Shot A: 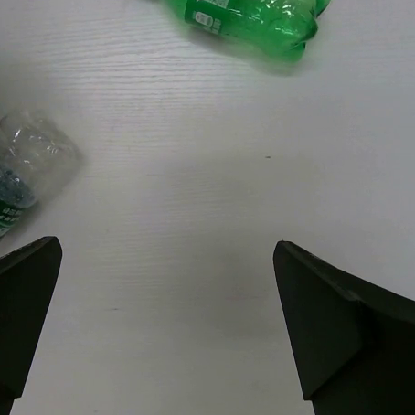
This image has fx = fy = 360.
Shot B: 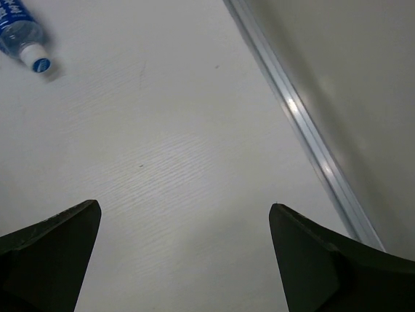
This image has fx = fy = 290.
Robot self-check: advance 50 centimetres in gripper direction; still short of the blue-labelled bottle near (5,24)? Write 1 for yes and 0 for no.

0

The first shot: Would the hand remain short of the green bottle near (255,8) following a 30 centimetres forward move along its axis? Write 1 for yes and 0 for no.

0

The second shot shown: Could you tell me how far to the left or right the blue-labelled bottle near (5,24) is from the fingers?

22.8 centimetres to the left.

